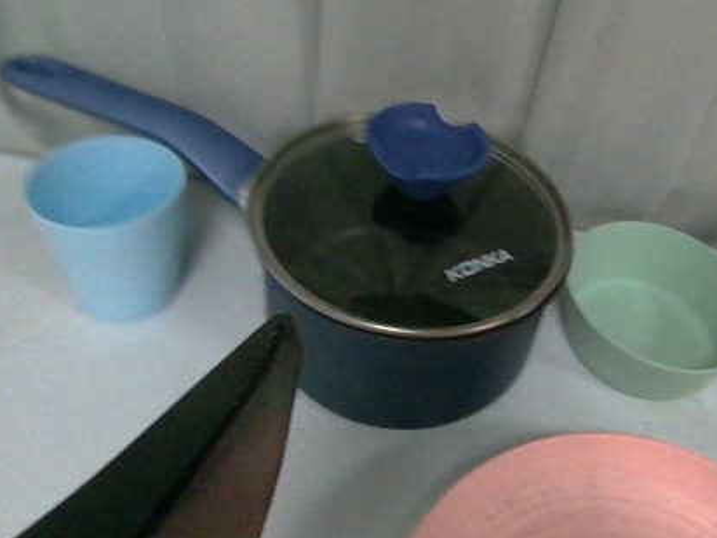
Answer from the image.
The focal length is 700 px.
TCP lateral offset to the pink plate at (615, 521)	Right 6.7 centimetres.
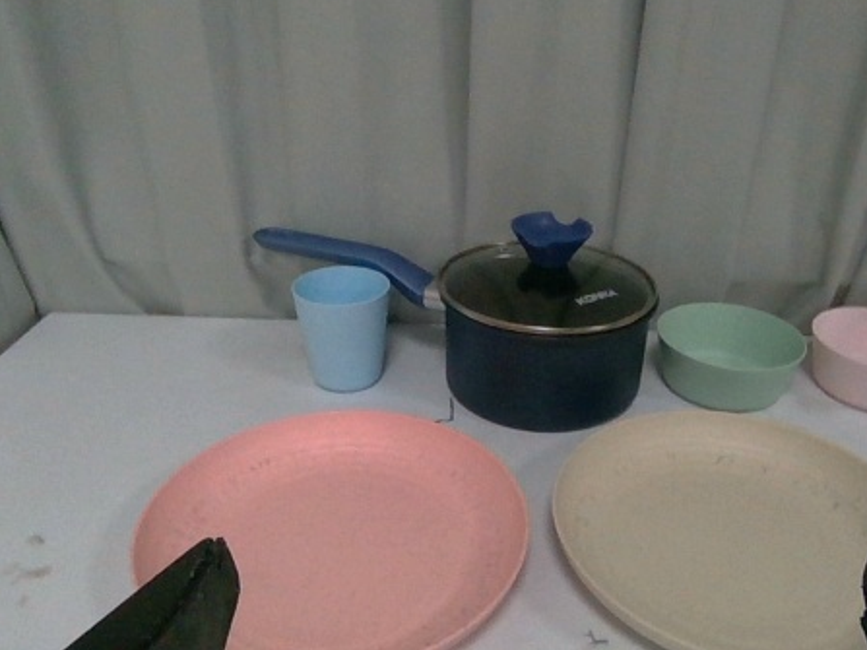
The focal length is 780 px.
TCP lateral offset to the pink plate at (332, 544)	Left 8.7 centimetres.
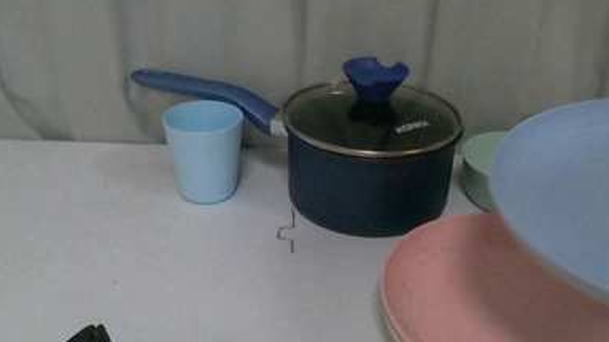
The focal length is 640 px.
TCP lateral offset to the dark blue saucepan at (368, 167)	Right 4.9 centimetres.
